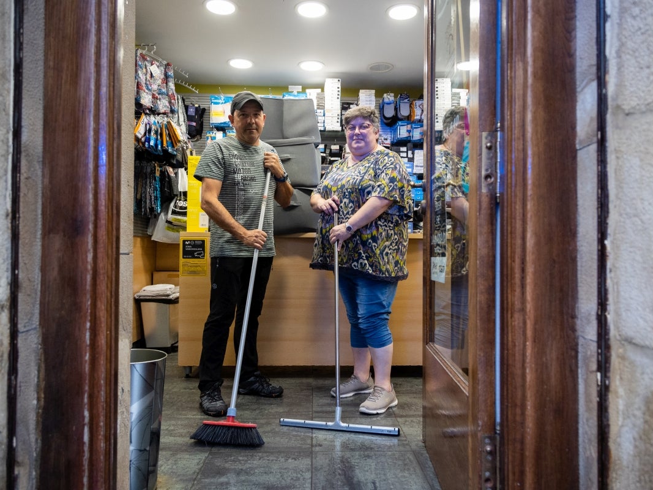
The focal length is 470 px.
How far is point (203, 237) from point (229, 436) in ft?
4.58

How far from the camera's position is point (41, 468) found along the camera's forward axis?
95 cm

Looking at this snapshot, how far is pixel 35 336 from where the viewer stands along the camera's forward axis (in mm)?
944

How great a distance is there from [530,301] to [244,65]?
4.67 m

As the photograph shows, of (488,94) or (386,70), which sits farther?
(386,70)

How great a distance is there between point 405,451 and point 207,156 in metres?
1.65

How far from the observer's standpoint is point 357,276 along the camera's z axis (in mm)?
2373

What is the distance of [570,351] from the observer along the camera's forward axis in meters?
0.97

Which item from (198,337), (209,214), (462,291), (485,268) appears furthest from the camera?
(198,337)

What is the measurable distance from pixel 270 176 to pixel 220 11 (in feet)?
6.71

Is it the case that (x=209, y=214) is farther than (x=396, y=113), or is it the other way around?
(x=396, y=113)

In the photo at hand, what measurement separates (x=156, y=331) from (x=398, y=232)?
98.8 inches

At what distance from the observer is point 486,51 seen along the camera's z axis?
1.11 metres

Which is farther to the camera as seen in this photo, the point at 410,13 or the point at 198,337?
the point at 410,13

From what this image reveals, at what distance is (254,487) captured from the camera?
1.56 m

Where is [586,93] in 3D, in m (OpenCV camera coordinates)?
(0.53, -0.31, 0.95)

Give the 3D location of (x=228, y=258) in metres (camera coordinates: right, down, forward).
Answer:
(-0.50, 0.07, 2.43)

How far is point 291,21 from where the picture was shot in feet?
13.2

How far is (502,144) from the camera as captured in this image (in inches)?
41.8

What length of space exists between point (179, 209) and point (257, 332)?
6.70 ft

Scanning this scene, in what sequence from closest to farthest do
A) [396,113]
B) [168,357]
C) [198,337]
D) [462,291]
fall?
1. [462,291]
2. [198,337]
3. [168,357]
4. [396,113]

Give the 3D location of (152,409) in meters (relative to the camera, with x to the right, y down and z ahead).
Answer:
(-0.53, 0.51, 1.45)

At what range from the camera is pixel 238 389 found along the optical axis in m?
2.67
